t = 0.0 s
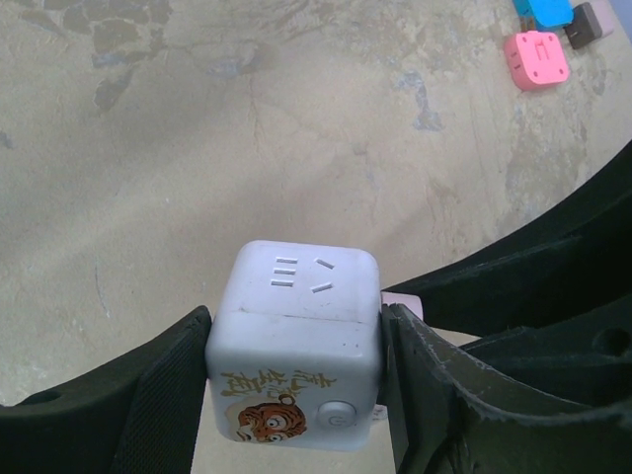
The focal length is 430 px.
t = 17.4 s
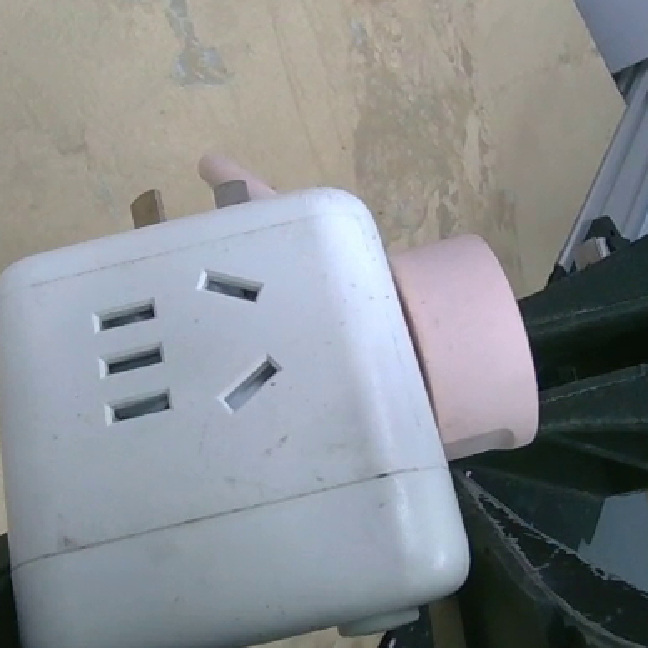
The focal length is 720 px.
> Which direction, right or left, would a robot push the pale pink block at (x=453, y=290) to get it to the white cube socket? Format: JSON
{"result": "left"}
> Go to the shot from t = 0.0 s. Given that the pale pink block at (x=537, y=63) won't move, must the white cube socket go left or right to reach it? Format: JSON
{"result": "right"}
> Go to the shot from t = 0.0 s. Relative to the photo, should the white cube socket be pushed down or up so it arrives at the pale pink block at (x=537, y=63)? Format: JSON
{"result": "up"}
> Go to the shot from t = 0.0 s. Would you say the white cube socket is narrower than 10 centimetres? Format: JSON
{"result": true}
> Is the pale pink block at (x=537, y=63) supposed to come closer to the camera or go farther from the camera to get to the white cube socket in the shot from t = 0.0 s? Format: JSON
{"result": "closer"}
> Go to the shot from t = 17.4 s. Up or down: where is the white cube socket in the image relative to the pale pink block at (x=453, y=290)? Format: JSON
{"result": "down"}
